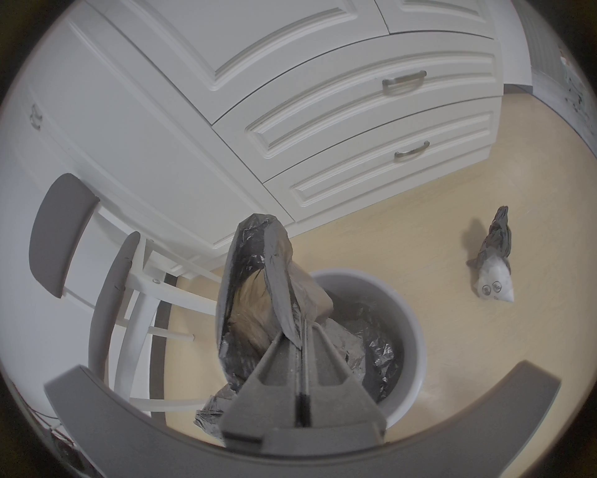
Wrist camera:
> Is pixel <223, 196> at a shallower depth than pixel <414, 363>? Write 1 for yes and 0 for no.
0
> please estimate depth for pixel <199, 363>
Approx. 52.5 cm.
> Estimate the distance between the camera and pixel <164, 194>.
Approx. 37.2 cm.
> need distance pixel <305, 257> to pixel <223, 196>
Approx. 32.2 cm.
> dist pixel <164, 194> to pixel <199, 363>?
Approx. 68.9 cm.
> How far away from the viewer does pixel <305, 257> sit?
Approx. 54.9 cm.
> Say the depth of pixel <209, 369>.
Approx. 48.8 cm.
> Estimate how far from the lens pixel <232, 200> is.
Approx. 43.3 cm.
